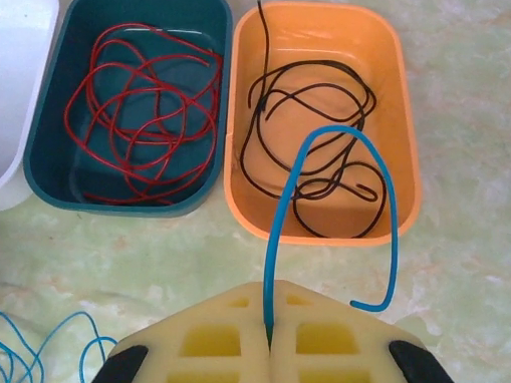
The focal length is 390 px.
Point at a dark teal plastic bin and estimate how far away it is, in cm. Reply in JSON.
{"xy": [190, 11], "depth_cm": 42.6}
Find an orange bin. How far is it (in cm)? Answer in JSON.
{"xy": [352, 36], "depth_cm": 42.5}
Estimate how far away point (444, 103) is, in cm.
43.5
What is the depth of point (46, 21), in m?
0.432
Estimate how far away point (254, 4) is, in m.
0.481
